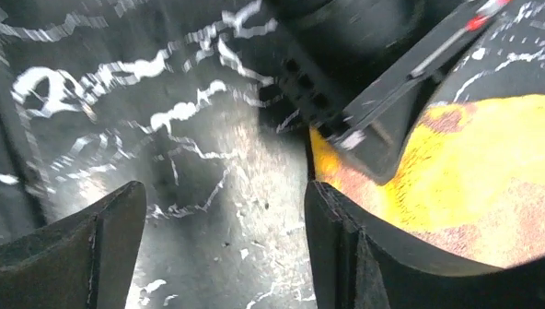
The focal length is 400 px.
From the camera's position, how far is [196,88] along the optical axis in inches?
9.77

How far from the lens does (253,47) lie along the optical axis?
257mm

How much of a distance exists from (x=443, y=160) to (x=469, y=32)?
0.362ft

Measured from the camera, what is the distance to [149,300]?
24.2 centimetres

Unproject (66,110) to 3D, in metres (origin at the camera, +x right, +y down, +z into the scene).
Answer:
(-0.123, -0.026, 0.230)

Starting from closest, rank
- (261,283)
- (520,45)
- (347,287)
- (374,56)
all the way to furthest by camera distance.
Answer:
1. (347,287)
2. (374,56)
3. (261,283)
4. (520,45)

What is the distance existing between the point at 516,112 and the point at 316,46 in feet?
0.583

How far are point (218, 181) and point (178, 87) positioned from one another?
64 mm

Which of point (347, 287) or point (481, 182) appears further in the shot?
point (481, 182)

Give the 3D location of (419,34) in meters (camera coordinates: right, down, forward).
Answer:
(0.062, -0.051, 0.171)

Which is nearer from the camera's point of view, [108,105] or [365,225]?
[365,225]

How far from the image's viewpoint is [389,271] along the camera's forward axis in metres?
0.072

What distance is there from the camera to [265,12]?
0.848ft

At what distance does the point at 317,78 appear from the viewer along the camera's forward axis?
7.72 inches

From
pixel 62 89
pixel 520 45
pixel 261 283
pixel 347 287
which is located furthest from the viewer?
pixel 520 45

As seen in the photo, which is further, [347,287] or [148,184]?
[148,184]

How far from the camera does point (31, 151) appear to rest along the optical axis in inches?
8.88

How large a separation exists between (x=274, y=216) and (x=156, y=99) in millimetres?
106

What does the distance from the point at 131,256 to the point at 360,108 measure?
0.111 metres

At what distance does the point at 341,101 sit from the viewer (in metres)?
0.183

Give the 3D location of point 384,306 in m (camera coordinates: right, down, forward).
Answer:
(0.020, 0.028, 0.075)

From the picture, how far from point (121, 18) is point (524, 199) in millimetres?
293

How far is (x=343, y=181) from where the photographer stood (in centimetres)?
25.1
